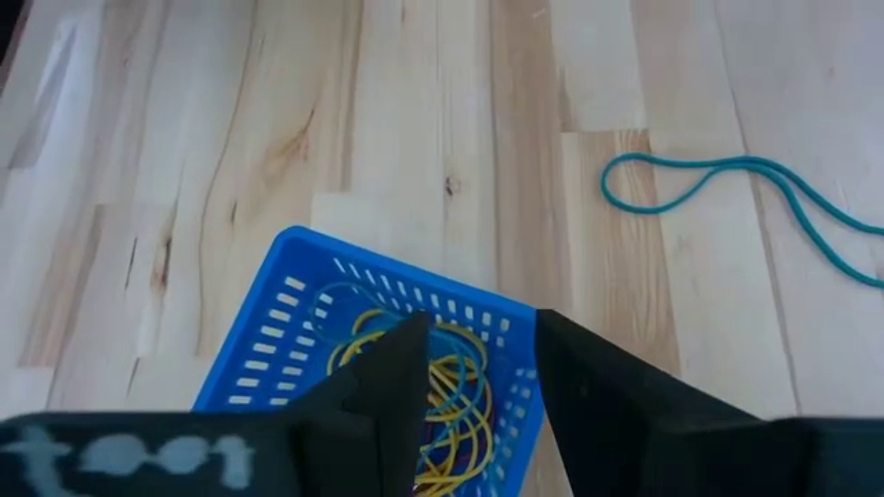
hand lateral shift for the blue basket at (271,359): left 8.2 centimeters
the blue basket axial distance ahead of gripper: 6.1 centimeters
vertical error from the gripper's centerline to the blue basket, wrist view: down 4.9 centimeters
